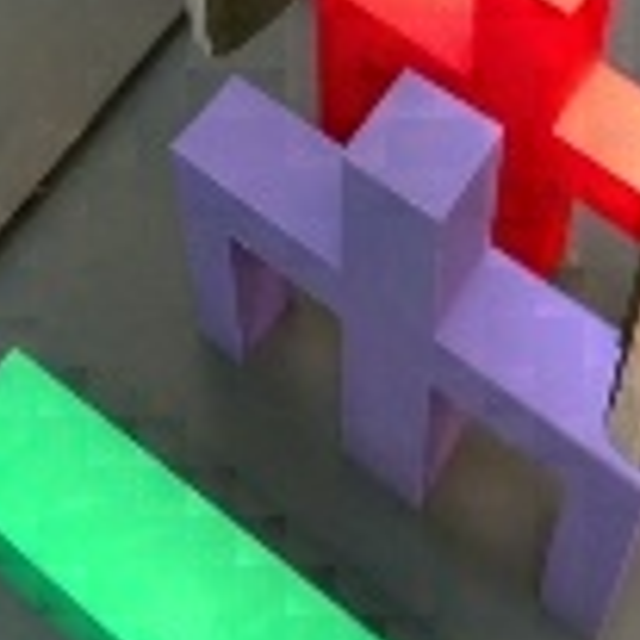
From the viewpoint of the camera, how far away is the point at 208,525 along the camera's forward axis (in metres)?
0.27

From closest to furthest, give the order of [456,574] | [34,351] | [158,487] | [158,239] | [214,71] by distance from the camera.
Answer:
[158,487] < [456,574] < [34,351] < [158,239] < [214,71]

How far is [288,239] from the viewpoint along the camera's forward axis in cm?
27.7

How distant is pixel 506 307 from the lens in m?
0.26

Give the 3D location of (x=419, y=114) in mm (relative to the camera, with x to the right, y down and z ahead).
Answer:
(26, -39, 249)

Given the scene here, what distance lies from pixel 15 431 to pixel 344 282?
10.1 cm

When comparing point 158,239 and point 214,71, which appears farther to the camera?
point 214,71

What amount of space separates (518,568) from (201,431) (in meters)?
0.11

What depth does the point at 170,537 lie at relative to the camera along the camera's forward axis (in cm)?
26.6

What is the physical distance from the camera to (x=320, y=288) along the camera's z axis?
280mm

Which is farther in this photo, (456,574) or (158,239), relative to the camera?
(158,239)

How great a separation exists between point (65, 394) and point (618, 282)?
19.4 cm

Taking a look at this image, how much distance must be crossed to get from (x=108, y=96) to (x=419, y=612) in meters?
0.20

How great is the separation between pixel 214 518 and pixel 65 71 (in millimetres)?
172

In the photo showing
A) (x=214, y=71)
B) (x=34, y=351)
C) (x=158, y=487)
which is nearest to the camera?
(x=158, y=487)

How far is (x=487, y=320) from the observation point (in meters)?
0.26

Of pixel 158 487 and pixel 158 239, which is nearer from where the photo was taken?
pixel 158 487

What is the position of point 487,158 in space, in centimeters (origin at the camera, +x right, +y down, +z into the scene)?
(4.2, -3.0, 24.3)

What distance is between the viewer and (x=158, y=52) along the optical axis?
1.354ft

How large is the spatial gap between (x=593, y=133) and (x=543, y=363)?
0.07 m

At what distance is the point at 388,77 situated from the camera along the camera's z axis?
34.4cm

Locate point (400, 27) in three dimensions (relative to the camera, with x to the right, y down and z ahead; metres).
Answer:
(0.026, -0.070, 0.315)

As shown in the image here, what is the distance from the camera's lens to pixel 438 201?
0.23 metres
